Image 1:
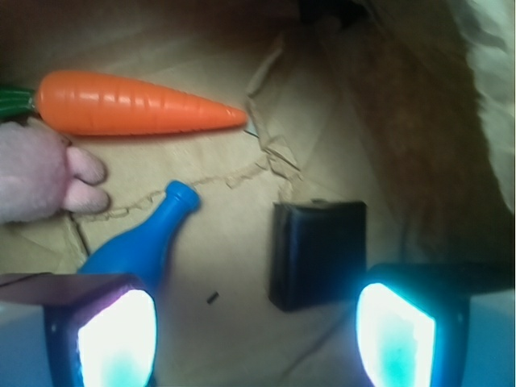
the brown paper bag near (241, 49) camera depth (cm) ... 13.8
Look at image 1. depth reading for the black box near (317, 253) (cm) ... 11.3
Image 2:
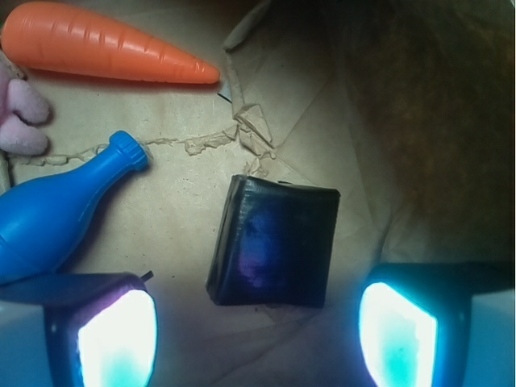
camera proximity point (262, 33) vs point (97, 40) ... point (97, 40)
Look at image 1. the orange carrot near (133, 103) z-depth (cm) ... 11.6
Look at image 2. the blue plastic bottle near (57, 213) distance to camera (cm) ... 8.8
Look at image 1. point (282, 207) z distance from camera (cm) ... 11.8
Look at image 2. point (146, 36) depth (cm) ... 10.3
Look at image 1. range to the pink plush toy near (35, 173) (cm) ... 10.2
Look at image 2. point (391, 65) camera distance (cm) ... 11.0
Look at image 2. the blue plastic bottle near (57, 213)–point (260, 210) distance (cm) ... 7.0
